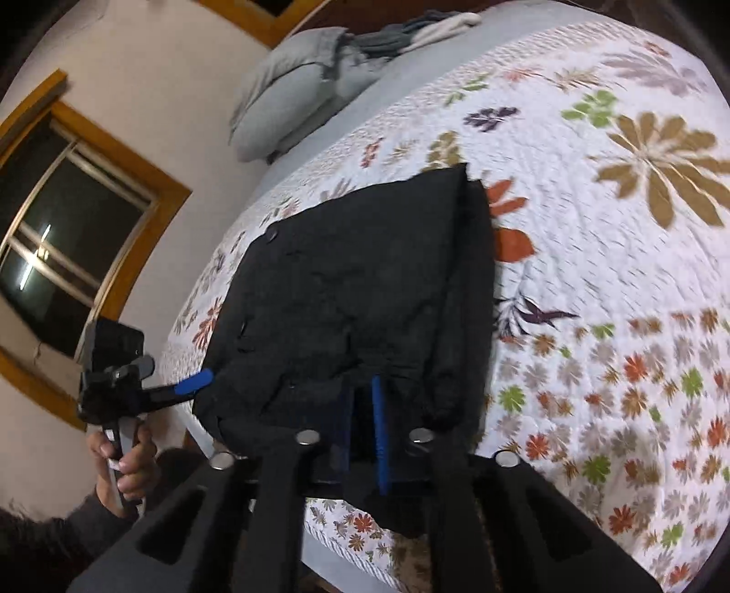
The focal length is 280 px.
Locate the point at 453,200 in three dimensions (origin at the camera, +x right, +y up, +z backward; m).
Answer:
(0.050, 0.062, -0.143)

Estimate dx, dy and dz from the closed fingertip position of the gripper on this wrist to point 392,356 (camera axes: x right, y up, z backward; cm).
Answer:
(1.3, 1.3, -1.6)

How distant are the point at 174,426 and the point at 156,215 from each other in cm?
134.1

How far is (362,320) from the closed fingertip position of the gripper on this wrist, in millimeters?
46

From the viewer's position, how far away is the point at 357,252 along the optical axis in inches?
7.13

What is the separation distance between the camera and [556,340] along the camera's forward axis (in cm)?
12.2

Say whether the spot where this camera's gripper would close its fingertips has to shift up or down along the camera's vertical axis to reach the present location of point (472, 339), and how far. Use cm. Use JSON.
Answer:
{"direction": "up", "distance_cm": 2.2}

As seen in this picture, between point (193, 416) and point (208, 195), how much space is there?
5.688ft

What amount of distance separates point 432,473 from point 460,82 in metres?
0.610

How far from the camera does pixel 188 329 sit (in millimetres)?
771

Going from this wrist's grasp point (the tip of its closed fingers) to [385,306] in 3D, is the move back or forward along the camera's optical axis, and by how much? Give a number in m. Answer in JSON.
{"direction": "forward", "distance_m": 0.024}

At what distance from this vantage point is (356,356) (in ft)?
0.533

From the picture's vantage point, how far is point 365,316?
0.162 m

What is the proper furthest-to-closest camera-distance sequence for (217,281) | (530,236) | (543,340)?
(217,281) > (530,236) > (543,340)

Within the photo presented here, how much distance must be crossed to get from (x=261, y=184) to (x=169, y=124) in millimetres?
1200

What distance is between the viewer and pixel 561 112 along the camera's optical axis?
0.174 metres

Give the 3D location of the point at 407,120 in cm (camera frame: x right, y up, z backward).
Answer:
(8.5, 37.8, -45.6)

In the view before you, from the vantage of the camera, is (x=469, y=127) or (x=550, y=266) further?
(x=469, y=127)

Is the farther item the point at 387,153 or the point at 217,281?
the point at 217,281

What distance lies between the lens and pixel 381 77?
87.8cm

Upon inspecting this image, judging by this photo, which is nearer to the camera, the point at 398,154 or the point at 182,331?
the point at 398,154

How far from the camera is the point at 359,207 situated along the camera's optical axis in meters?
0.190

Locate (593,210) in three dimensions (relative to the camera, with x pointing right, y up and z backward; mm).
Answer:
(147, 65, -126)

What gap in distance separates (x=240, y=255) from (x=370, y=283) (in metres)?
0.726

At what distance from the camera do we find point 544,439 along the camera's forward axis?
0.345 feet

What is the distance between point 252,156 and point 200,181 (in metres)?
0.684

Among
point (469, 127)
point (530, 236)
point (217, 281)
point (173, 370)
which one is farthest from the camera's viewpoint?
point (217, 281)
